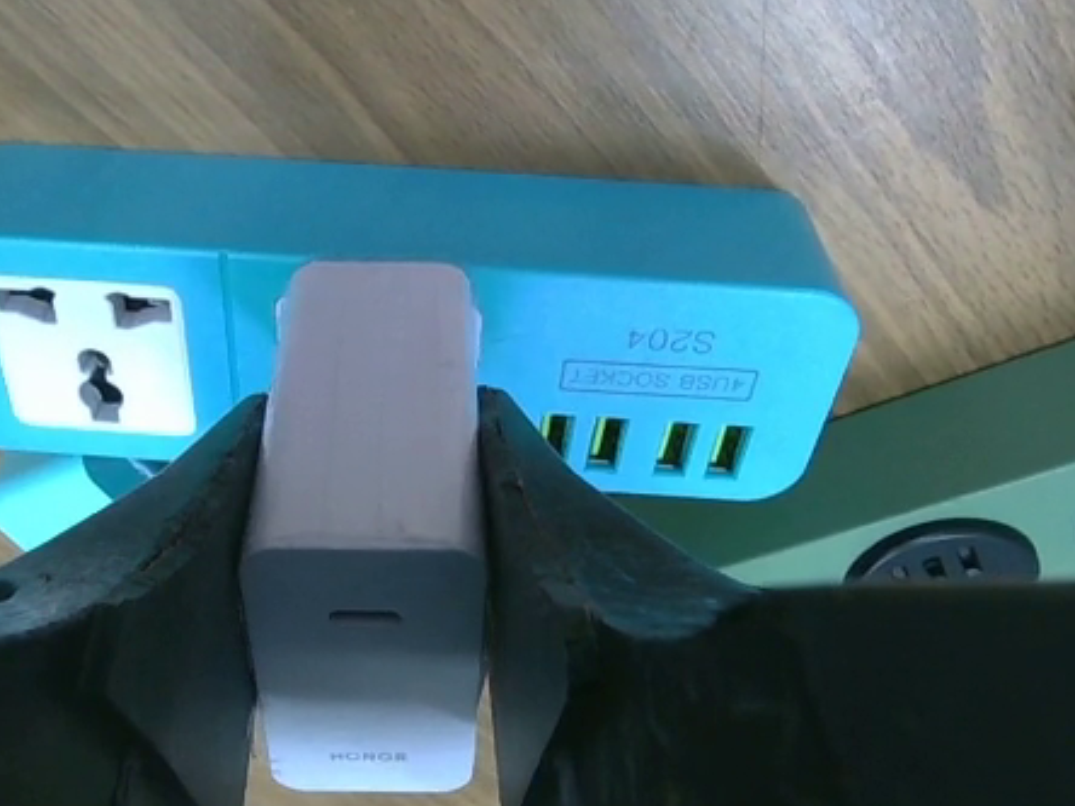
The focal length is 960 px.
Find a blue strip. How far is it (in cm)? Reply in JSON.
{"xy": [650, 269], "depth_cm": 15.1}
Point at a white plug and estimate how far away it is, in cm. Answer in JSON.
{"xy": [366, 536], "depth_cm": 10.6}
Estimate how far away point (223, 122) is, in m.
0.170
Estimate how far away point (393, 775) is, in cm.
12.7
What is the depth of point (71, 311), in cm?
15.7
